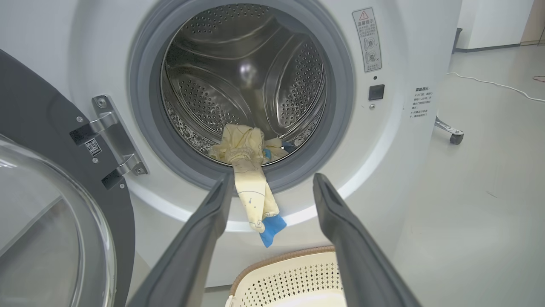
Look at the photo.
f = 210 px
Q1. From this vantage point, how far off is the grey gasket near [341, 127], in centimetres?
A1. 34.7 cm.

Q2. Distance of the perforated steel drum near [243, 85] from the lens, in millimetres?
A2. 645 mm.

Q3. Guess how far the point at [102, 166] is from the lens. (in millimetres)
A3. 283 mm.

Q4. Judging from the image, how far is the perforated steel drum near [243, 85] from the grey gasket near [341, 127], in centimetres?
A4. 39.6 cm.

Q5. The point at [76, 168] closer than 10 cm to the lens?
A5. Nope.

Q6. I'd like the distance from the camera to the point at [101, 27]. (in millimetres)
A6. 247 mm.

